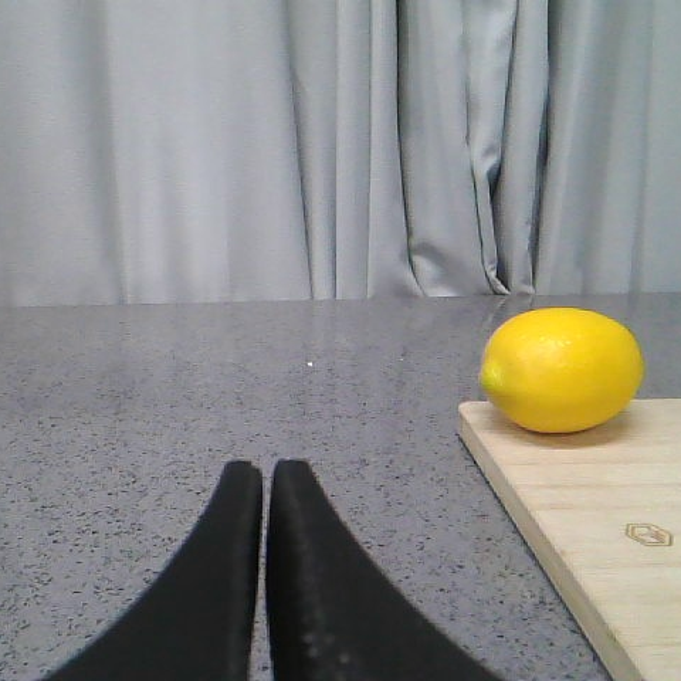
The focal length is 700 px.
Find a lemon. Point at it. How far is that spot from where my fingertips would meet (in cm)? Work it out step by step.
Where the fingertips would meet: pixel (265, 510), depth: about 11.6 cm
Lemon: pixel (561, 368), depth: about 34.3 cm
Forward = object depth - fingertip depth = 34.3 - 11.6 = 22.7 cm
Right of the fingertips: about 14.4 cm
Down from the fingertips: about -0.6 cm
Straight-line distance = sqrt(forward^2 + right^2 + down^2) = sqrt(22.7^2 + 14.4^2 + (-0.6)^2) = 26.9 cm
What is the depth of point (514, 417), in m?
0.36
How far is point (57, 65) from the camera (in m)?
0.67
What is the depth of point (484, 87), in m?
0.67
